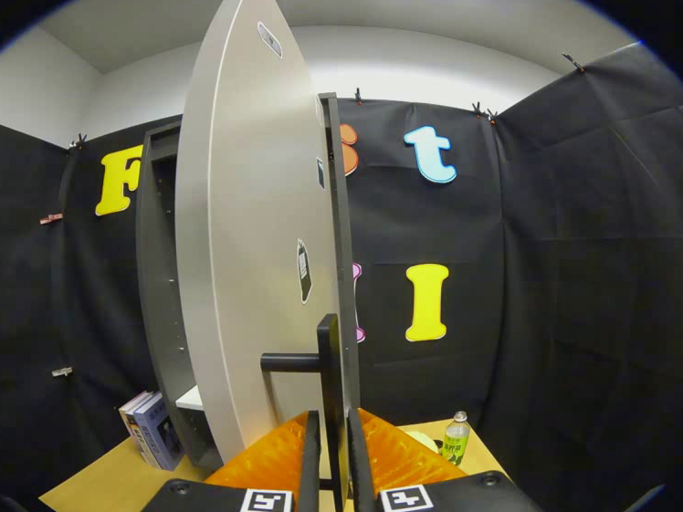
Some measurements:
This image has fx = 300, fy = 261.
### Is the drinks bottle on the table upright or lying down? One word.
Upright

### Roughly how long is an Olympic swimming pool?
50 metres

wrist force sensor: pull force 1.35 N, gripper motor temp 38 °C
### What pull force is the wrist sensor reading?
The wrist sensor reads a pull force of 1.35 N.

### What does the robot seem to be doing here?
It looks like it's using the gripper on a cabinet door's handle to swing the door.

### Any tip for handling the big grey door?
Keep a firm grip on the black handle and follow the hinge arc slowly rather than pulling straight.

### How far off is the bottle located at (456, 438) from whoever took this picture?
54.7 cm

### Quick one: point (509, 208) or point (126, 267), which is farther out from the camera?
Point (509, 208)

